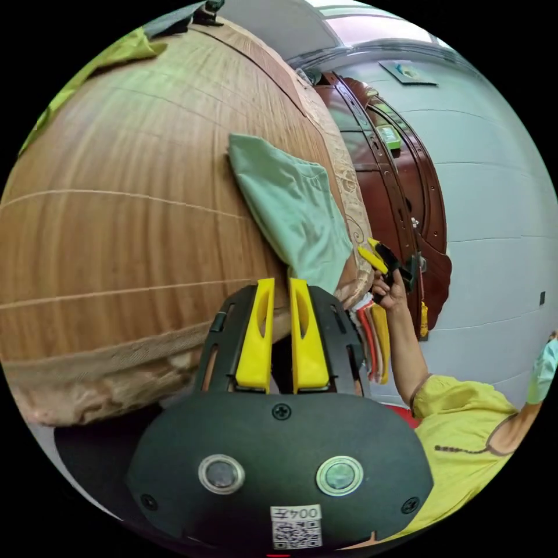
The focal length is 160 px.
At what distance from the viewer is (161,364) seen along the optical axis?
15.5cm

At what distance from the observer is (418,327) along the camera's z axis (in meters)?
1.369

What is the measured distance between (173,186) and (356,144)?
2.156m

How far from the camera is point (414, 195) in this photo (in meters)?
1.391

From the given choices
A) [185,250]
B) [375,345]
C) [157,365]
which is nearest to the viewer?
[157,365]

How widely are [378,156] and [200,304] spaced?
7.233 ft

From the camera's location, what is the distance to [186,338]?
0.618ft

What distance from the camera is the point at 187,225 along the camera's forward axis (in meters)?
0.192

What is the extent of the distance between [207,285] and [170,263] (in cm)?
6.3

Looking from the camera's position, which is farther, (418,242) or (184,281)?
(418,242)

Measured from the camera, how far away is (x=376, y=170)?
1.347 metres

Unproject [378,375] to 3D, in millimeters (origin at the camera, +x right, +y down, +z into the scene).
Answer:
(852, 806, 1169)

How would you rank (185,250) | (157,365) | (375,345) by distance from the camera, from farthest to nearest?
(375,345), (185,250), (157,365)

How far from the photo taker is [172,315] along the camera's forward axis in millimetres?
177

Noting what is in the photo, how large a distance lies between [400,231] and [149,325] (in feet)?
6.283

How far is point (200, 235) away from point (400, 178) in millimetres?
2295

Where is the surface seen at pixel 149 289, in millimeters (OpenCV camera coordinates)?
(-157, 6, 156)

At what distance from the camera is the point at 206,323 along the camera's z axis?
0.215 m

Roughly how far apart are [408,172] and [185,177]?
240.9 cm

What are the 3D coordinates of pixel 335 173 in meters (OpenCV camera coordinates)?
(0.474, -0.987, 1.220)

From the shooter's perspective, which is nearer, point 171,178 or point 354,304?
point 171,178

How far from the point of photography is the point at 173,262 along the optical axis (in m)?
0.180

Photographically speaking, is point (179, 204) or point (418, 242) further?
point (418, 242)
